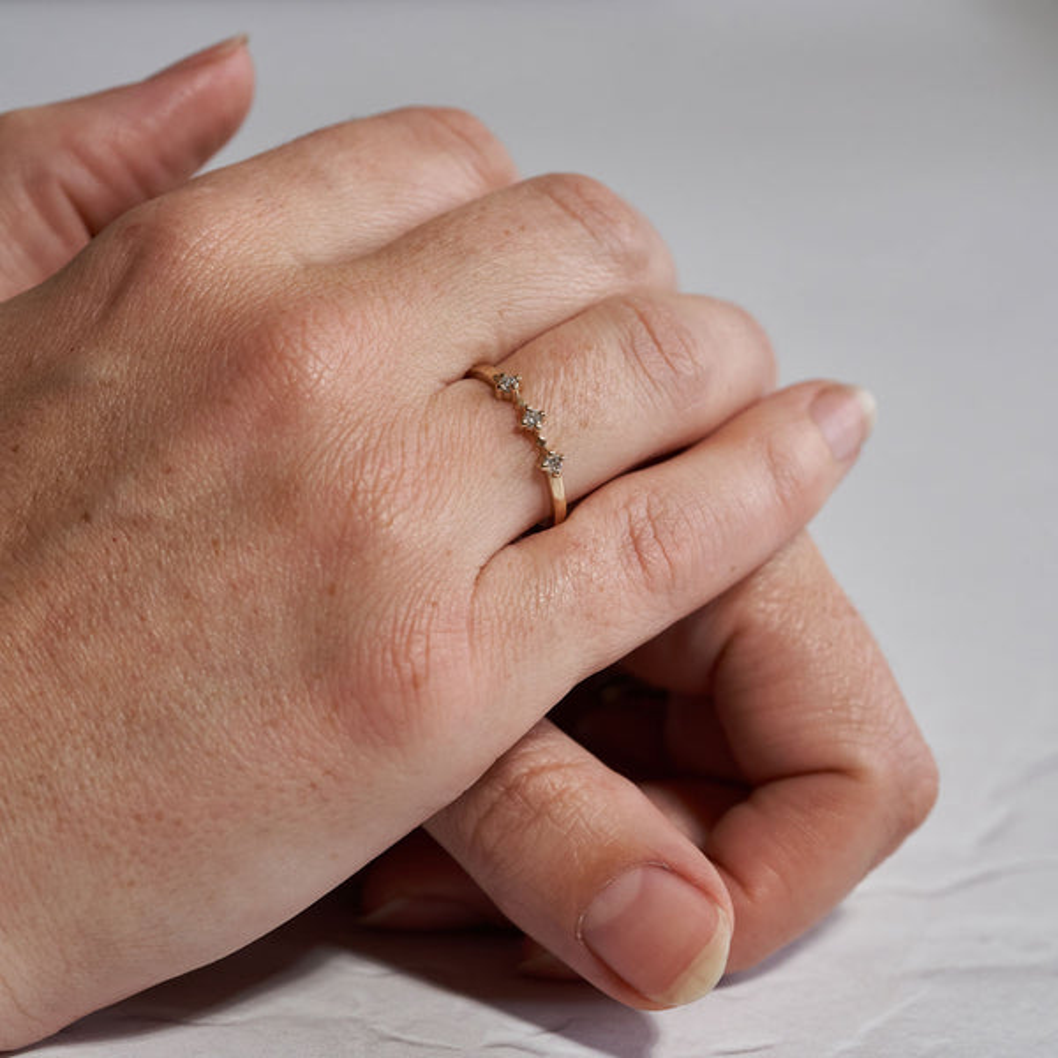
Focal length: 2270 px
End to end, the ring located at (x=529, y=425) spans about 18mm.
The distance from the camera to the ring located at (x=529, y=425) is 236mm.
